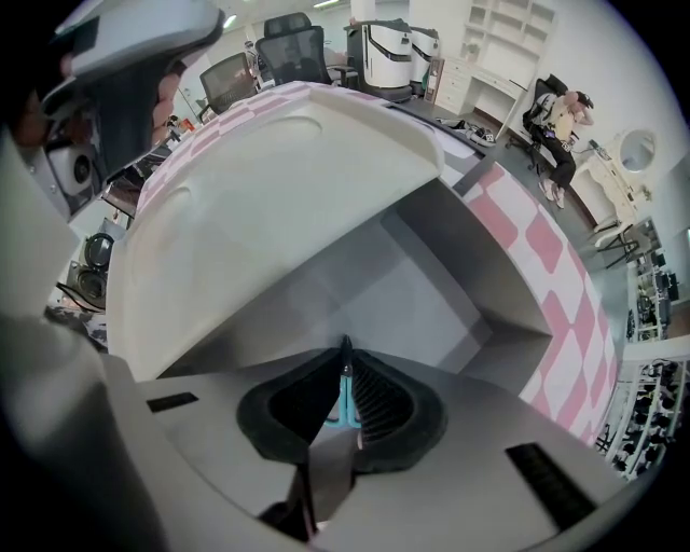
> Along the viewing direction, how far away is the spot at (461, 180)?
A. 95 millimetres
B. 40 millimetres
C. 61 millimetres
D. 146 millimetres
D
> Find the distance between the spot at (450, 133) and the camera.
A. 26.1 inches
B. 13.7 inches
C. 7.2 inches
C
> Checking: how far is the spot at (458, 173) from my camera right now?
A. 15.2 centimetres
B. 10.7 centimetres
A
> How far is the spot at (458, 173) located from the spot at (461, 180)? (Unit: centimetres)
1.5 centimetres
